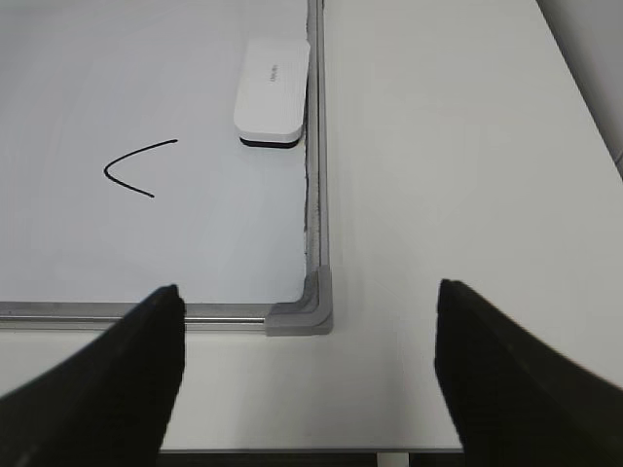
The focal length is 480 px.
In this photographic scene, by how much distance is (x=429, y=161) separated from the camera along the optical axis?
1.399ft

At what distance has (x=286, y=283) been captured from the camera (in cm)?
34.8

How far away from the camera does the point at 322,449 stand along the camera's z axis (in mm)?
292

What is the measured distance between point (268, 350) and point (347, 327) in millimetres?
57

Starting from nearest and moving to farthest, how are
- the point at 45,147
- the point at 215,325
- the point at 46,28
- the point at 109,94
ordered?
the point at 215,325
the point at 45,147
the point at 109,94
the point at 46,28

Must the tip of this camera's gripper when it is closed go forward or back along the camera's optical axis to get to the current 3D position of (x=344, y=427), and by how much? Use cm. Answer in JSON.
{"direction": "forward", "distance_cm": 17.7}

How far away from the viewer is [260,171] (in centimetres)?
40.8

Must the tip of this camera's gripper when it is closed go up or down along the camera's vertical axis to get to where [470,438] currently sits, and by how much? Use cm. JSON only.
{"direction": "down", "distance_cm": 2.2}

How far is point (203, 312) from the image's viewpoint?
0.330 metres

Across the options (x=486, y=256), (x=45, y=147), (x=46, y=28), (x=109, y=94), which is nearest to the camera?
(x=486, y=256)

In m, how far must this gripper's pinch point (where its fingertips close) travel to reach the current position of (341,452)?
0.207

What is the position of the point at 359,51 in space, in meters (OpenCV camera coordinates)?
(0.050, -0.178, 0.518)

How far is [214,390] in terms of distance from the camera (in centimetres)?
31.1

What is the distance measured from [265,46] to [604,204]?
34.3 cm

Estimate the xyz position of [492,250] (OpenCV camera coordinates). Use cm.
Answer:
(13.9, 2.7, 37.3)

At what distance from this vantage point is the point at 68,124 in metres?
0.438

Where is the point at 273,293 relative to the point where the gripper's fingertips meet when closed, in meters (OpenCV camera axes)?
(-0.028, 0.031, 0.222)

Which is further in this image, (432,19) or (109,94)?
(432,19)

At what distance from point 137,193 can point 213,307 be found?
0.418 feet

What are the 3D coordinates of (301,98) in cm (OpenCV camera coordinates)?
(-1.1, -10.6, 43.3)

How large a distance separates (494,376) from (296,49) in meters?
0.445

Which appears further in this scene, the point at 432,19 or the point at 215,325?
the point at 432,19

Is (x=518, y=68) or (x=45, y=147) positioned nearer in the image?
(x=45, y=147)

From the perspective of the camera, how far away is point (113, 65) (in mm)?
489

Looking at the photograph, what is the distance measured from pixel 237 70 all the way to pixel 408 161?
199 millimetres

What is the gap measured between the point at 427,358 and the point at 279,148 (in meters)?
0.214

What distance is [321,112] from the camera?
45.1 cm
